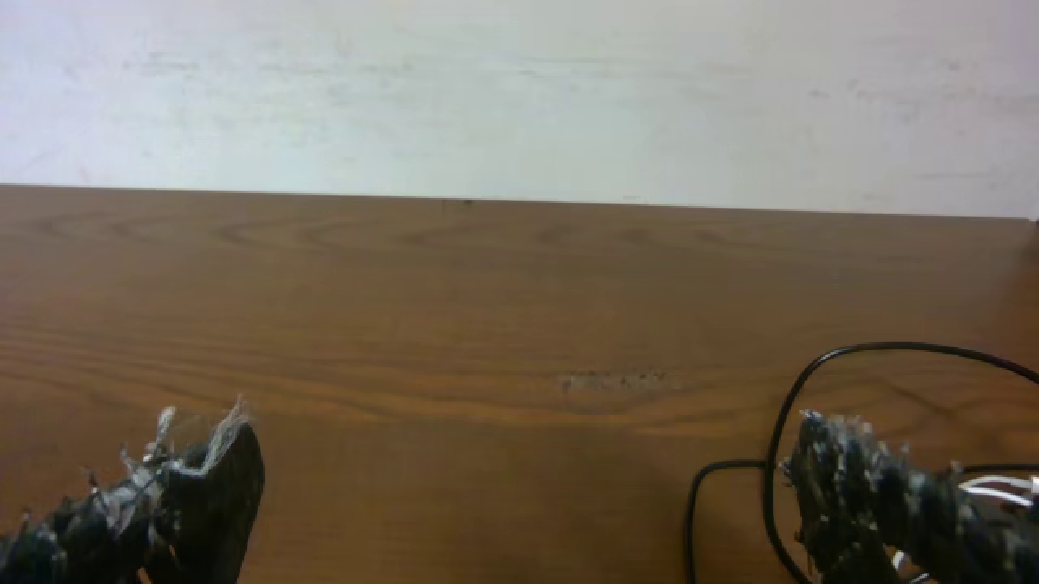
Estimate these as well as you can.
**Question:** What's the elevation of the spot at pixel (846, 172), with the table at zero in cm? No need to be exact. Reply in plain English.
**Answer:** Its height is 5 centimetres.

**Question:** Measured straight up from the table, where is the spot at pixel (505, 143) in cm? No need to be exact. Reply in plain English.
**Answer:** It's 7 centimetres up.

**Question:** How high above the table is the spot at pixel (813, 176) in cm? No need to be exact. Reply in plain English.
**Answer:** Its height is 4 centimetres.

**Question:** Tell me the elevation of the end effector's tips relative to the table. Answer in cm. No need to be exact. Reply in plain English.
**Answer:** The drop is 16 centimetres.

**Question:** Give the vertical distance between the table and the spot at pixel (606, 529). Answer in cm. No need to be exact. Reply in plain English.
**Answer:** Its height is 0 centimetres.

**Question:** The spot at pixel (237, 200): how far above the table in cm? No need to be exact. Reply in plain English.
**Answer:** It's 0 centimetres up.

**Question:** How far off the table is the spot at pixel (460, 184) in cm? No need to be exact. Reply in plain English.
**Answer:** Its height is 2 centimetres.

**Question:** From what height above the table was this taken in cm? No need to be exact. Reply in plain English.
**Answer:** It's 25 centimetres up.

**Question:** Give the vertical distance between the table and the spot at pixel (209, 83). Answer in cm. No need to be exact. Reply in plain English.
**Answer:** It's 12 centimetres up.

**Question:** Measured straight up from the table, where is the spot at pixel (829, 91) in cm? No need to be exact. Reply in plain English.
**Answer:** Its height is 13 centimetres.

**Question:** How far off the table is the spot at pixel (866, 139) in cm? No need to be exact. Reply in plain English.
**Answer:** It's 8 centimetres up.

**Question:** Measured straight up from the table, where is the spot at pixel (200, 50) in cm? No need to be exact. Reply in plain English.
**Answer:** It's 15 centimetres up.

